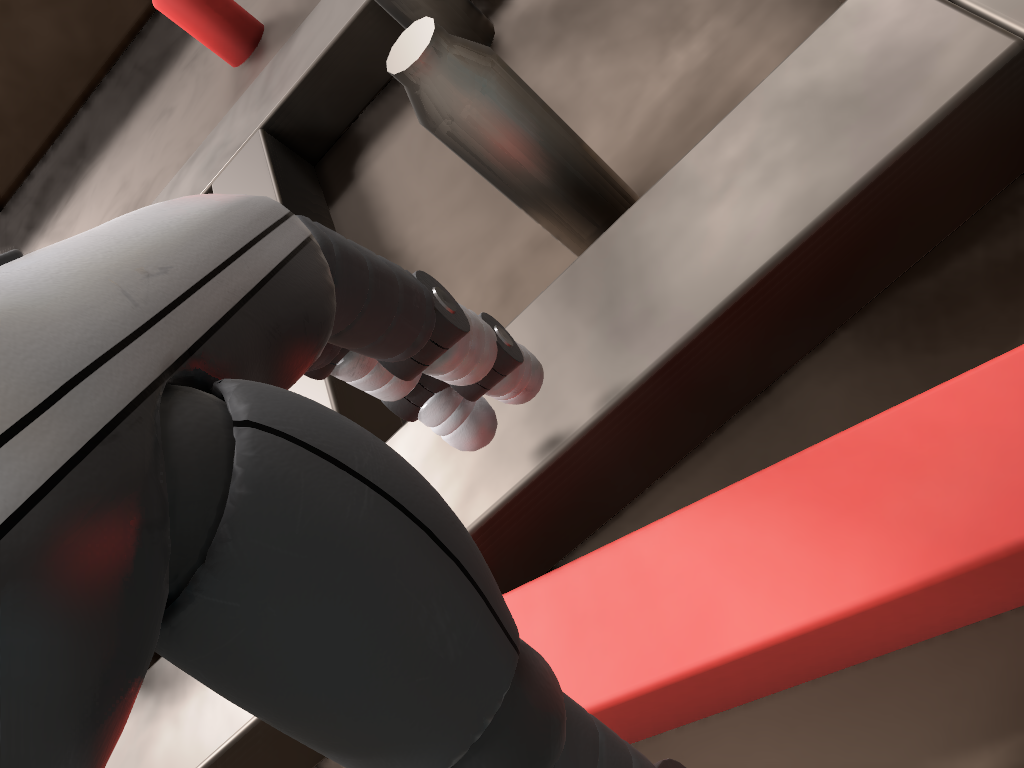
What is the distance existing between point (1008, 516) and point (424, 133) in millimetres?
311

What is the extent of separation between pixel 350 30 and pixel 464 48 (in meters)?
0.22

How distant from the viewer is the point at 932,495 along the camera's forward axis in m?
0.16

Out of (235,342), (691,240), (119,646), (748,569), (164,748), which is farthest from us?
(164,748)

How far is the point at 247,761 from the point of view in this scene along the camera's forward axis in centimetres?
26.4

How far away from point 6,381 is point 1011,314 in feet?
0.65

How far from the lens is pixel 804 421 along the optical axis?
0.22 metres

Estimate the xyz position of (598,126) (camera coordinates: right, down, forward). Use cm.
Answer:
(3.1, -9.2, 32.3)

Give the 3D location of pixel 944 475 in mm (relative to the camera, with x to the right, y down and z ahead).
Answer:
(78, 16, 162)

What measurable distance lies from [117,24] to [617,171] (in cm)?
69.8

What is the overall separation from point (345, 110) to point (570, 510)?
0.29 m

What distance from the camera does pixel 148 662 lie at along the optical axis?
7.6cm

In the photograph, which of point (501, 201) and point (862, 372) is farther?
point (501, 201)

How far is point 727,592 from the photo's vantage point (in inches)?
7.11

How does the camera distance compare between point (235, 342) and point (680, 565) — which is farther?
point (680, 565)

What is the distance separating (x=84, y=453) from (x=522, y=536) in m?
0.17

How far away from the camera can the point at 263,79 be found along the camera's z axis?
1.528ft

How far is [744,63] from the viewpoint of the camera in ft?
0.94

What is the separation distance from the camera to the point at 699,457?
0.23m

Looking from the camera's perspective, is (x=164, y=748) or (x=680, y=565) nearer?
(x=680, y=565)

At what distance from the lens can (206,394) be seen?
3.55 inches

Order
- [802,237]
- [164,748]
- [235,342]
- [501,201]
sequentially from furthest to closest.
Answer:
[501,201] > [164,748] > [802,237] > [235,342]

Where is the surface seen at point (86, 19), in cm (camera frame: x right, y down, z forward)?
(-38.2, -32.8, 81.1)
